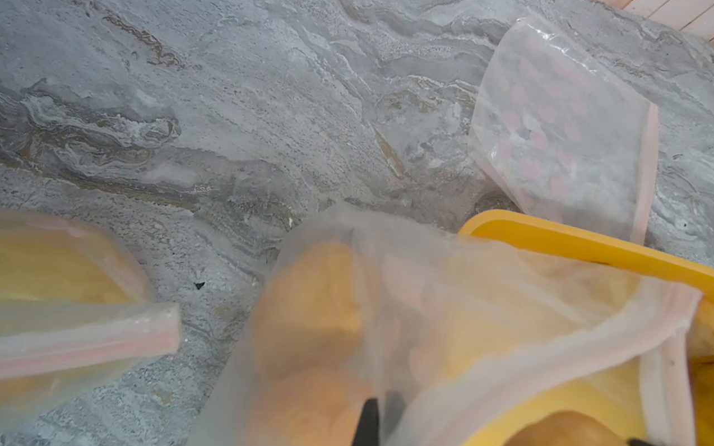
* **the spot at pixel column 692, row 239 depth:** 43.3 centimeters.
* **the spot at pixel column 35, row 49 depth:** 29.5 centimeters.
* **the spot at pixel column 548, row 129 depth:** 40.3 centimeters.
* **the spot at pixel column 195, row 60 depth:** 32.4 centimeters.
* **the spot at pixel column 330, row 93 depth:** 35.0 centimeters.
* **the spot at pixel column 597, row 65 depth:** 45.4 centimeters.
